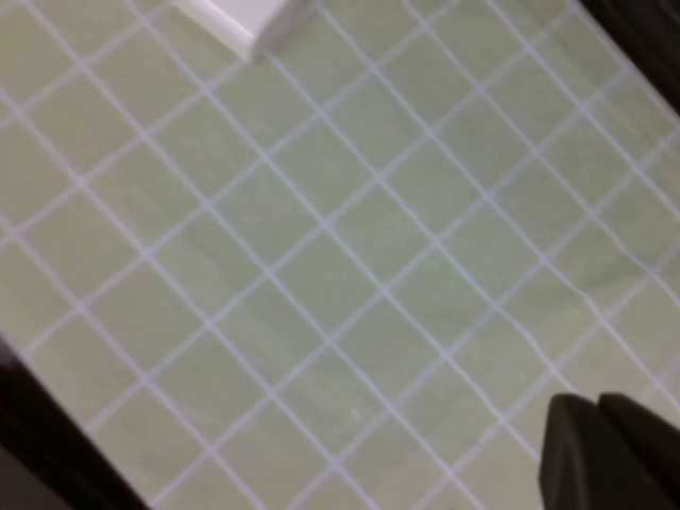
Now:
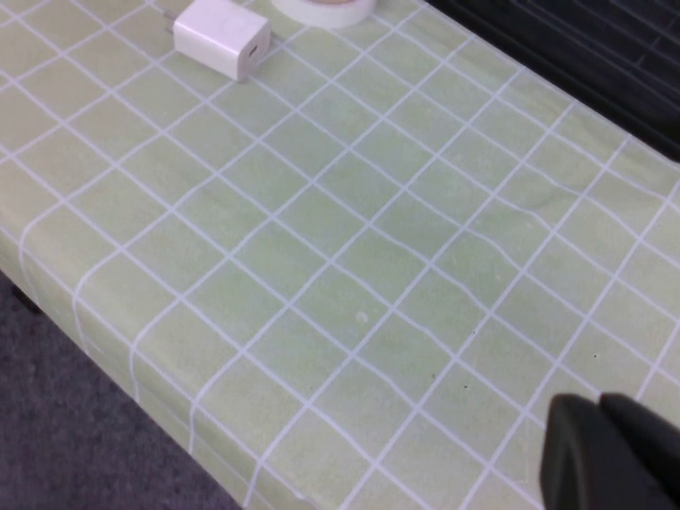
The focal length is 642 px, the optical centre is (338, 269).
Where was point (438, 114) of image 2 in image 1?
[501, 132]
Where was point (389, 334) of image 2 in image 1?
[381, 439]
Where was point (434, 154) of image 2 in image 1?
[483, 194]
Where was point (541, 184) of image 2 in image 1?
[606, 251]
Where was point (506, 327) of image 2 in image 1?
[516, 442]
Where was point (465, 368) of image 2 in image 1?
[460, 487]
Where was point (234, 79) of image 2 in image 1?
[245, 60]
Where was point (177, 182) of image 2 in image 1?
[157, 213]
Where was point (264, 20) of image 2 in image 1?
out of view
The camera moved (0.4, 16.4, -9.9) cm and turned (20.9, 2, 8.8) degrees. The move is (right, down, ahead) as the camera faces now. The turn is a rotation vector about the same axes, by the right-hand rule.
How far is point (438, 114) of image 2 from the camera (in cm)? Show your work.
Match in image 1: (501, 132)
Lens distortion: small
Corrected for the turn = (501, 132) rotated by (-20.9, -2, -8.8) degrees = (470, 347)
Disparity in y = 347 − 114 = 233 px
Pixels from centre = 347 − 269 = 78 px
Depth = (focal length × move down − pixels from centre × move ahead) / disparity = (642 × 16.4 − 78 × (-9.9)) / 233 = (10528.8 − (-772.2)) / 233 = 11301 / 233 = 48.5 cm
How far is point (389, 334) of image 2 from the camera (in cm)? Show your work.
Match in image 1: (381, 439)
Lens distortion: small
Corrected for the turn = (381, 439) rotated by (-20.9, -2, -8.8) degrees = (415, 720)
Disparity in y = 720 − 334 = 386 px
Pixels from centre = 720 − 269 = 451 px
Depth = (focal length × move down − pixels from centre × move ahead) / disparity = (642 × 16.4 − 451 × (-9.9)) / 386 = (10528.8 − (-4464.9)) / 386 = 14993.7 / 386 = 38.8 cm
